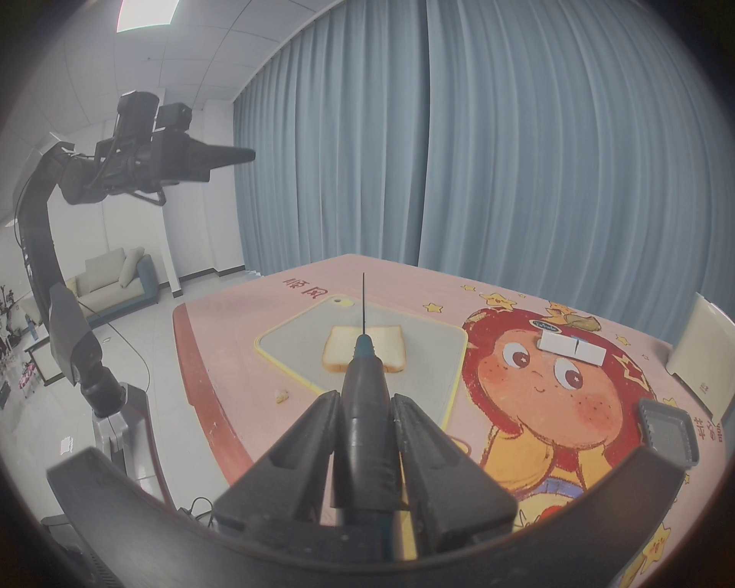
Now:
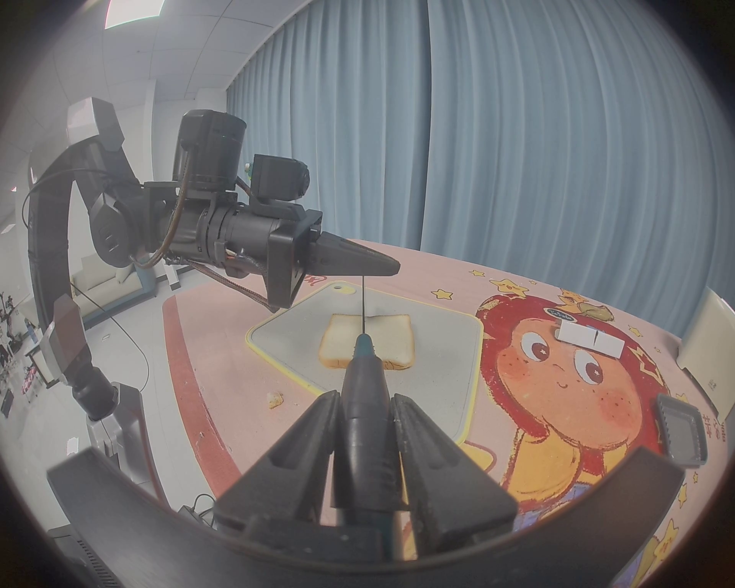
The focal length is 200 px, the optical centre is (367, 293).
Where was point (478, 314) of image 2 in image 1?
[464, 325]
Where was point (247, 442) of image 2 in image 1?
[257, 431]
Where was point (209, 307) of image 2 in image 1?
[219, 315]
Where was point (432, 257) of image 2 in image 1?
[427, 273]
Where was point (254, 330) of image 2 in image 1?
[262, 336]
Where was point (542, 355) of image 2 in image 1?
[522, 363]
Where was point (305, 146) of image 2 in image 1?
[309, 161]
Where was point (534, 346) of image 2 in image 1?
[515, 354]
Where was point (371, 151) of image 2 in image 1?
[372, 168]
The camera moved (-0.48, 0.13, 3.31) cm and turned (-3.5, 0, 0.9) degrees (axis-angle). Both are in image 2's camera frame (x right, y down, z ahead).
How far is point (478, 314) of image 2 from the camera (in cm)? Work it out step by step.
Same point in image 1: (464, 325)
Lens distortion: too large to triangulate
Depth ≈ 27.1 cm
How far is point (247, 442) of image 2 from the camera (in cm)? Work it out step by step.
Same point in image 1: (257, 431)
Lens distortion: too large to triangulate
Depth ≈ 11.4 cm
